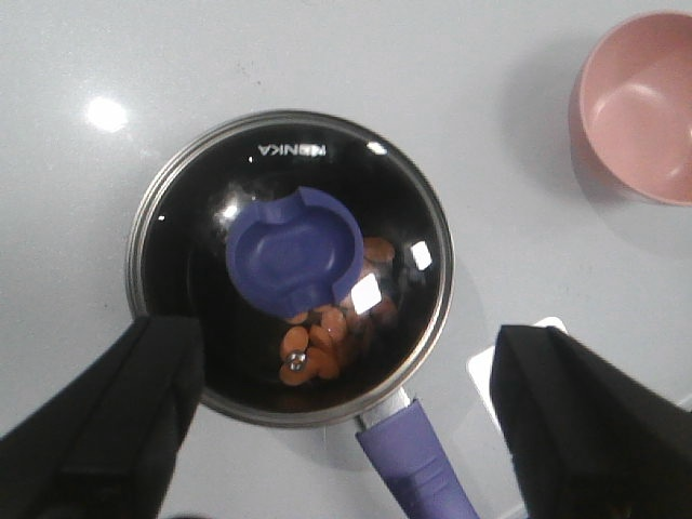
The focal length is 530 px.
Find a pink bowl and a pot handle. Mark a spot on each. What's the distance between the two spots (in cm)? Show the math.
Pink bowl: pixel (630, 103), depth ≈ 39.3 cm
Pot handle: pixel (402, 446), depth ≈ 27.7 cm
Gap across the image ≈ 27.4 cm
Depth gap = 39.3 − 27.7 = 11.6 cm
Total distance = √(gap across the image² + depth gap²) = √(27.4² + 11.6²) = 29.8 cm
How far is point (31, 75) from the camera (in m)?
0.375
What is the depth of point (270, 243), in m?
0.237
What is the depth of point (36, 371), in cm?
34.8
